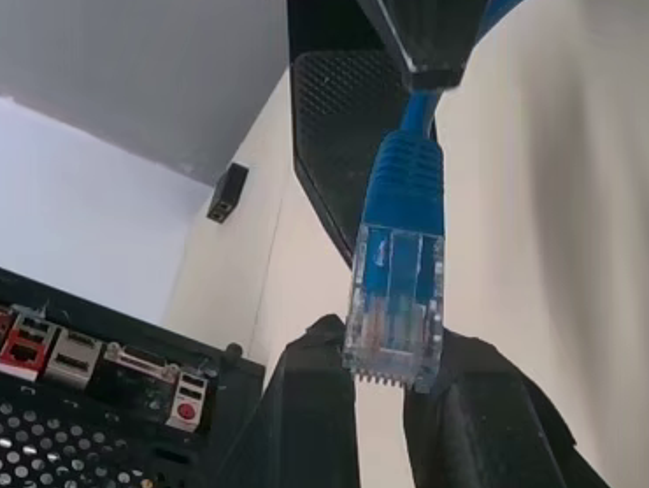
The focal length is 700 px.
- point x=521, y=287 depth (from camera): 0.195 m.
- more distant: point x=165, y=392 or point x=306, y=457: Point x=165, y=392.
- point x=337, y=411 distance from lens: 0.070 m.
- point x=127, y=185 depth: 0.824 m.
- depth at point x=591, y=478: 0.066 m.
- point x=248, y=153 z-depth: 0.717 m.
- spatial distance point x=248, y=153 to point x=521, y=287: 0.549 m.
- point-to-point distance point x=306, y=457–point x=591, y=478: 0.028 m.
